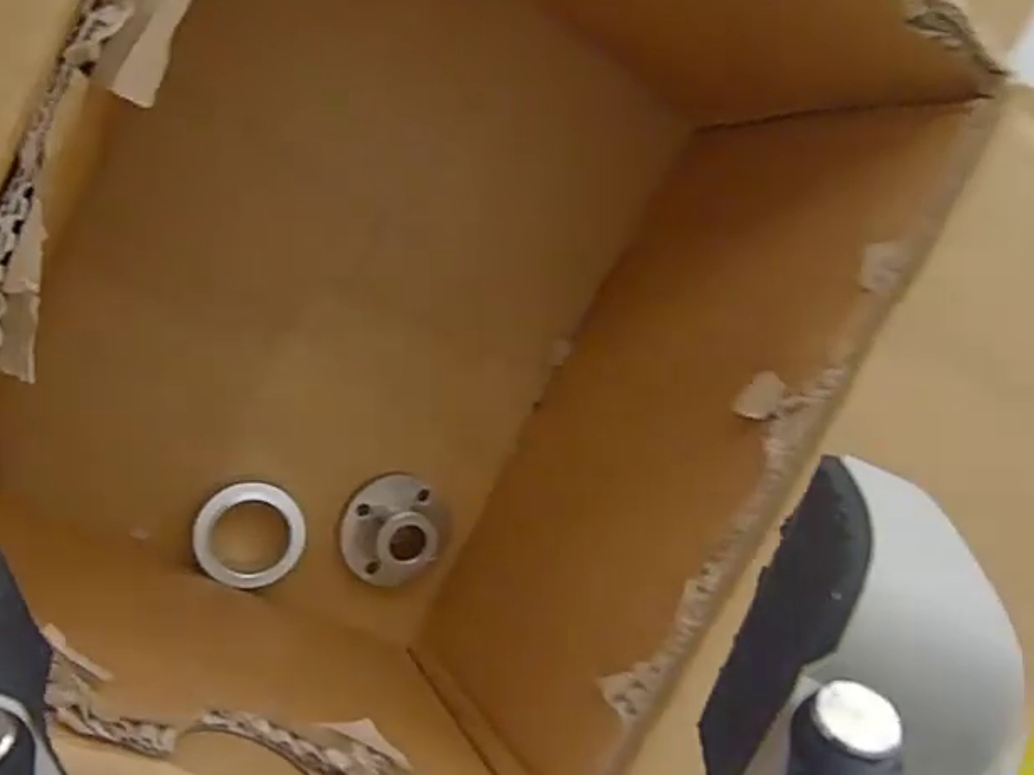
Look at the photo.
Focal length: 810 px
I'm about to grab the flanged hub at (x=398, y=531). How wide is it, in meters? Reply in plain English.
Measured across, the flanged hub at (x=398, y=531) comes to 0.047 m.

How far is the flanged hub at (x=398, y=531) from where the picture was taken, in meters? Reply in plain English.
The camera's distance to the flanged hub at (x=398, y=531) comes out to 0.382 m.

